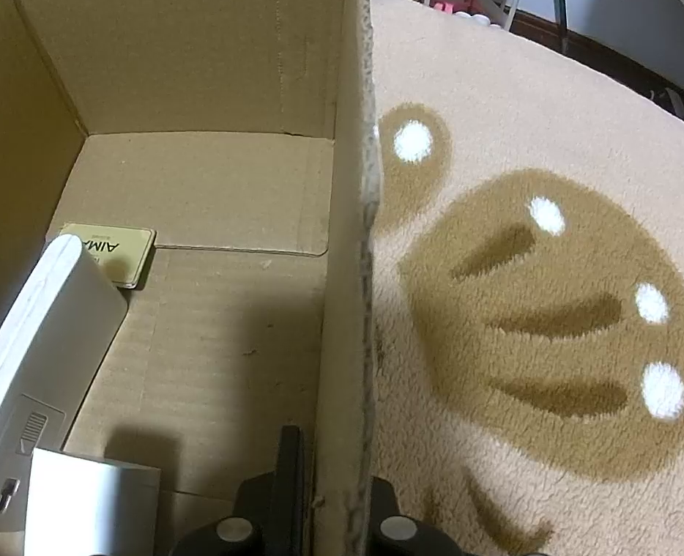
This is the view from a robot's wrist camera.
Estimate depth: pixel 288,484. Reply in plain English. -> 91mm.
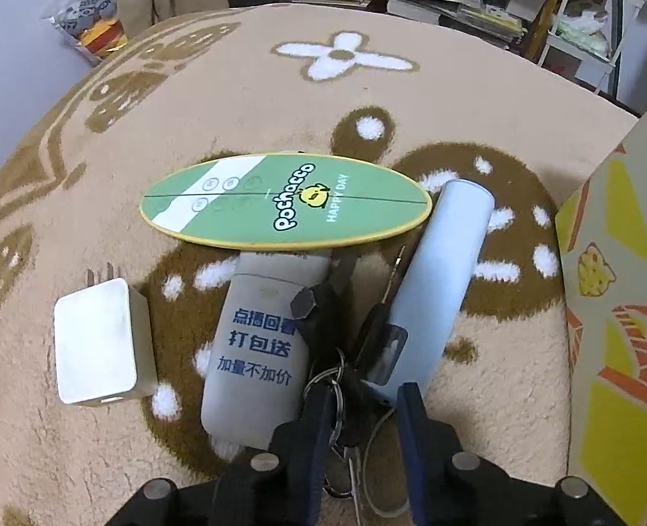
Estimate depth: pixel 220,146. Reply in plain English. -> 204mm.
